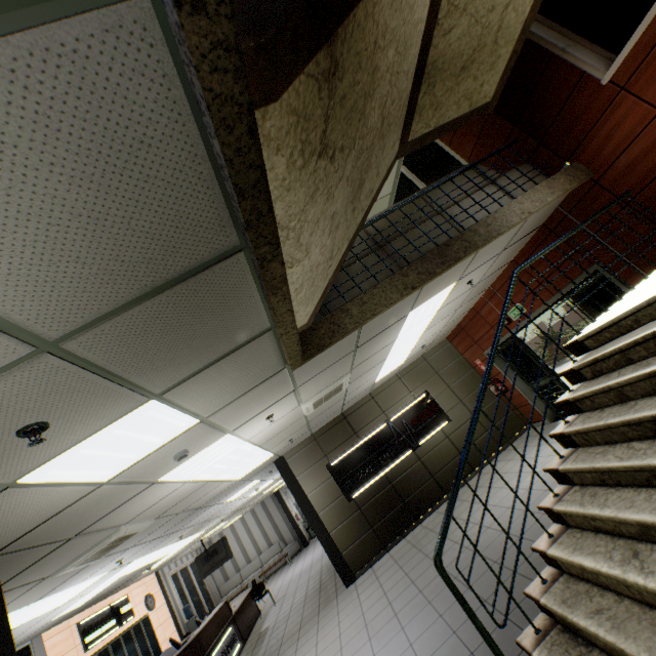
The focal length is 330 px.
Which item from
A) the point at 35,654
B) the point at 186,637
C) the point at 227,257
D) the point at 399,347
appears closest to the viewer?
the point at 227,257

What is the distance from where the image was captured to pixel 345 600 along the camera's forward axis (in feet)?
22.7

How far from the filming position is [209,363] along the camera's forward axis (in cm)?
248

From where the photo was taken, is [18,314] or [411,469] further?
[411,469]

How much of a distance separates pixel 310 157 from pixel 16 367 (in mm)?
1823

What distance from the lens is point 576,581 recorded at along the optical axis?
7.94 ft

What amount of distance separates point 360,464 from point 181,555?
1165 centimetres

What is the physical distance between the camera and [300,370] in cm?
393

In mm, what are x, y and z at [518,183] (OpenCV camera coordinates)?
(2883, -2183, 4973)

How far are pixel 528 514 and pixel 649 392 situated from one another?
350cm

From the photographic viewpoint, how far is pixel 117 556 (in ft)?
20.0

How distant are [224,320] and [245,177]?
1060 mm

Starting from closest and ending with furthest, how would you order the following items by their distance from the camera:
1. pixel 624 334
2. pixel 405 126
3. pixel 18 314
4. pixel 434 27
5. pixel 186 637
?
pixel 18 314 → pixel 624 334 → pixel 434 27 → pixel 405 126 → pixel 186 637

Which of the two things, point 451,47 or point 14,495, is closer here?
point 14,495

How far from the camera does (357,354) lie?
16.3ft

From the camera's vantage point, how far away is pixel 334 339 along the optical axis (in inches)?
139

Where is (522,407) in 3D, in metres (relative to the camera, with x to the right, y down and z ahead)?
(5.22, 2.13, 8.81)

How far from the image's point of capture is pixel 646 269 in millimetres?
4684

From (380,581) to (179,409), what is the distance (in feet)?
20.3

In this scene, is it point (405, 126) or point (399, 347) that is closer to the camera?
point (405, 126)

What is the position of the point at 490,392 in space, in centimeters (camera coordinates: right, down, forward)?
(469, 185, 947)

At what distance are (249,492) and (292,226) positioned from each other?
11236 millimetres

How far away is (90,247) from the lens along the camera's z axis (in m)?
1.22
